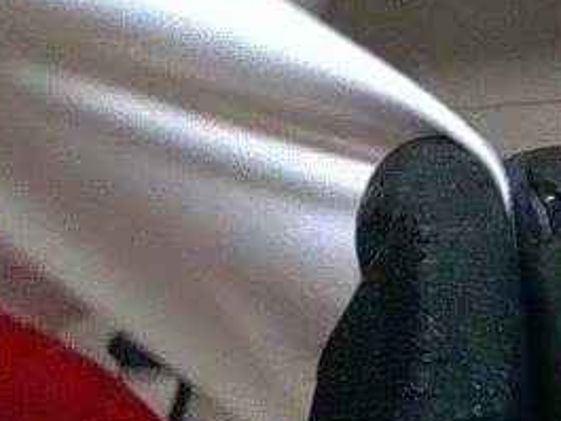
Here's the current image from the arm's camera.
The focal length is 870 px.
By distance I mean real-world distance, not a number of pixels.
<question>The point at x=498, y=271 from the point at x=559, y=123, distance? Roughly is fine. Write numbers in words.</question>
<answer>Nine hundred eighty-three millimetres</answer>
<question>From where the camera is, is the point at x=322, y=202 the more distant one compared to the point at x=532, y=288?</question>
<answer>Yes</answer>
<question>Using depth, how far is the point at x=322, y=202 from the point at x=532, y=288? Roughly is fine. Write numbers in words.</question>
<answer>Thirty-nine millimetres</answer>
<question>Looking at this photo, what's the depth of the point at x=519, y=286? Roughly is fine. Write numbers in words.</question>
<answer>Sixty-seven millimetres</answer>
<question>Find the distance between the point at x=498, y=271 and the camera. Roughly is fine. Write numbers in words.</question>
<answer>Sixty-six millimetres</answer>
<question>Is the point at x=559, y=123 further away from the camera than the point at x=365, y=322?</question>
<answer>Yes</answer>
